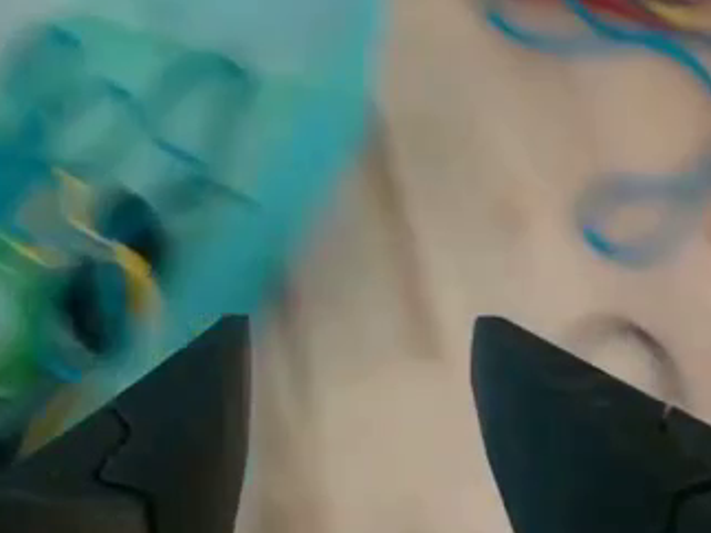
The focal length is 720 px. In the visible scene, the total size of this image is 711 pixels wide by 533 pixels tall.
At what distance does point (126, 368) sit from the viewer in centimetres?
22.5

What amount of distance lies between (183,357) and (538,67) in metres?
0.22

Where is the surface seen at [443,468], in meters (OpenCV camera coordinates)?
(0.024, 0.057, 0.208)

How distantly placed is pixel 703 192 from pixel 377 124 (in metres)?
0.11

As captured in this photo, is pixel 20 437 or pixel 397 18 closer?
pixel 20 437

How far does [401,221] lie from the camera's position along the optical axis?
24.4 cm

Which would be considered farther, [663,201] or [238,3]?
[238,3]

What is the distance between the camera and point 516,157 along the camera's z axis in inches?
9.85

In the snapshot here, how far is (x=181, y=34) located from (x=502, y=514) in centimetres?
21.8

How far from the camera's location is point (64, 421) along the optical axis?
21.7 cm

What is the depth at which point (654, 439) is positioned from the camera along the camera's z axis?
0.07 metres

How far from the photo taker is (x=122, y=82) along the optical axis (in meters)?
0.28

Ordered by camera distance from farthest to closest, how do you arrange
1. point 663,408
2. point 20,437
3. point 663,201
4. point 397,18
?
1. point 397,18
2. point 663,201
3. point 20,437
4. point 663,408

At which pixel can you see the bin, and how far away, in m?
(274,64), 0.278 m

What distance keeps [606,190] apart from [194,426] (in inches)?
7.90

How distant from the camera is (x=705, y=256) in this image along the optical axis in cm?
22.7

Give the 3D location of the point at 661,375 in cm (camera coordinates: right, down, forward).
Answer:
(8.7, 3.1, 21.3)

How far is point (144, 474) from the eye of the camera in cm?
6.0
